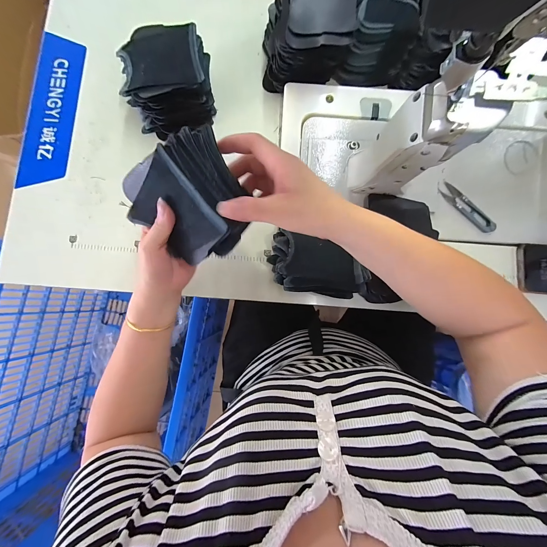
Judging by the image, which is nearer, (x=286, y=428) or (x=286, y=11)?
(x=286, y=428)

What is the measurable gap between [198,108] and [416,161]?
315 millimetres

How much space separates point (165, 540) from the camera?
0.164 m

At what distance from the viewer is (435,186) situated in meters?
0.385

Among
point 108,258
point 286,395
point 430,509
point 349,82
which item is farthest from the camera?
point 108,258

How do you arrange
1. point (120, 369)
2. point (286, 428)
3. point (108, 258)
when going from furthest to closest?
point (108, 258) > point (120, 369) > point (286, 428)

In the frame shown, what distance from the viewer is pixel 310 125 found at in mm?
384

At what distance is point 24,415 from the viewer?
654 mm

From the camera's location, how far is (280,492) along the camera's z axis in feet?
0.577

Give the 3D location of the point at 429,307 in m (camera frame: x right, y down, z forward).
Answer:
(0.179, 0.039, 0.284)

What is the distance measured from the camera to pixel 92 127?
0.398 m

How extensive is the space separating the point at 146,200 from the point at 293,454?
0.277 m

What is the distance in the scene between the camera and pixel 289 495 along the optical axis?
0.569 ft

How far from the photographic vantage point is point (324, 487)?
0.165m

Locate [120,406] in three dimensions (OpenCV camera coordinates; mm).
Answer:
(-186, 162, 300)

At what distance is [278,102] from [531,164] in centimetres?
40.7

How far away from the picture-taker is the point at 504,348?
0.247 metres

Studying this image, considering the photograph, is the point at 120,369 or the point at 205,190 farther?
the point at 120,369

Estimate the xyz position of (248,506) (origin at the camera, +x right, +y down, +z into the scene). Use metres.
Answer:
(-0.017, 0.160, 0.169)

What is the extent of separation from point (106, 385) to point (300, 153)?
41.8 centimetres

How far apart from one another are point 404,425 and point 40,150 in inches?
23.77

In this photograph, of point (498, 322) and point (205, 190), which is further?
point (498, 322)

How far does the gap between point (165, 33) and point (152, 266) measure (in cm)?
34.4
